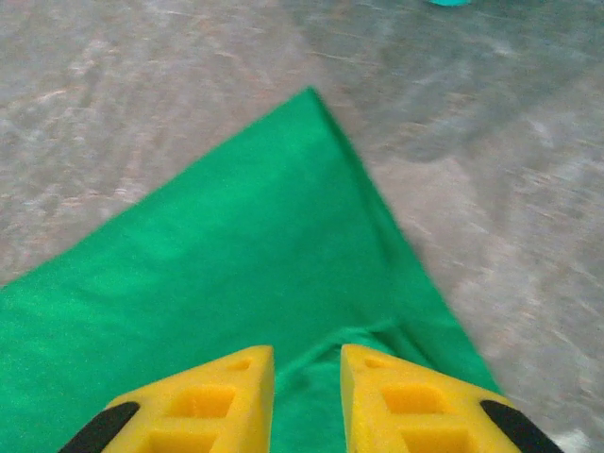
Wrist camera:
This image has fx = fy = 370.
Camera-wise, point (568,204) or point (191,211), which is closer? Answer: point (568,204)
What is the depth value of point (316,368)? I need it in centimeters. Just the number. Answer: 15.8
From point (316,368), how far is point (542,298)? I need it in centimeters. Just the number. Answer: 9.5
